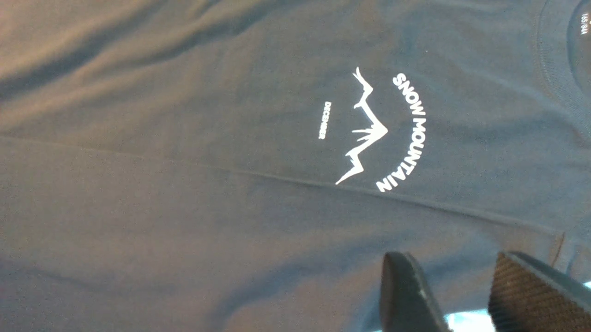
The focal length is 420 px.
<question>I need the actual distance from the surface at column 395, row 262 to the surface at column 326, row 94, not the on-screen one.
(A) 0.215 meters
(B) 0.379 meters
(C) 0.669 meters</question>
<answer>(A)</answer>
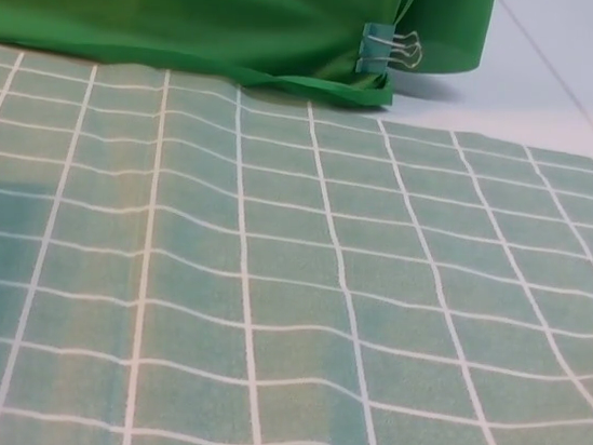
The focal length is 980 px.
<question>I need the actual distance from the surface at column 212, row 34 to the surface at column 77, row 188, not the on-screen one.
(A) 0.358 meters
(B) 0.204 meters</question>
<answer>(B)</answer>
